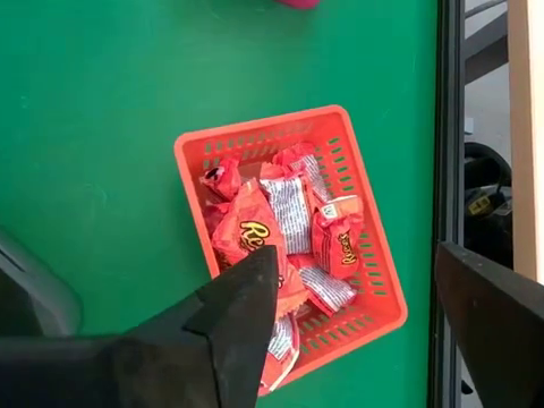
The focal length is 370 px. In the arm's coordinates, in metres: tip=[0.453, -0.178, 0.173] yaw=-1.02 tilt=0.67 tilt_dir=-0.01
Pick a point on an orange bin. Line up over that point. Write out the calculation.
Orange bin: at (371, 255)
Going straight down, the gripper lands at: (240, 270)
Offset right in the picture: about 0.081 m
Offset up in the picture: about 0.010 m
Picture right, in the arm's axes = (cos(yaw), sin(yaw)) = (cos(-1.02), sin(-1.02)) = (0.523, -0.852)
Picture up, in the arm's axes = (-sin(yaw), cos(yaw)) = (0.852, 0.523)
Move = offset right * picture right + offset up * picture up = 0.081 * (0.523, -0.852) + 0.010 * (0.852, 0.523) = (0.051, -0.064) m
Goal = tip + move = (0.453, -0.178) + (0.051, -0.064) = (0.504, -0.242) m
Length of the move = sqrt(0.051^2 + (-0.064)^2) = 0.082 m
Lined up to begin with (within 0.02 m)? 0.082 >= 0.02, so no
